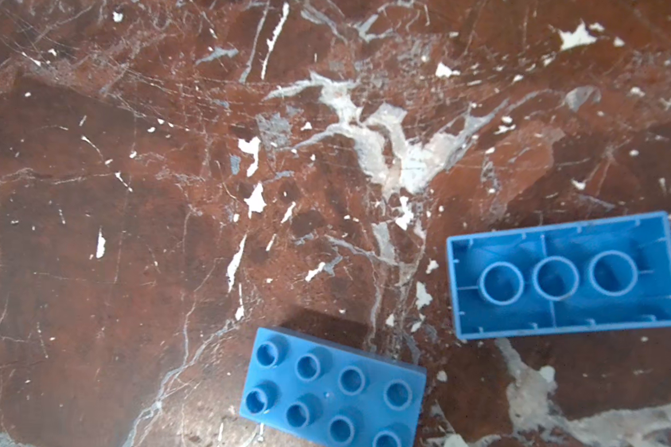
Query: Suppose the frame were flipped horizontally; would the stud-up blue lego near (333,405) then be leftward of the upside-down blue lego near (566,274)?
Result: No
Query: Would a gripper entering from the right border of the photo reach the upside-down blue lego near (566,274) sooner than one entering from the left border?
Result: Yes
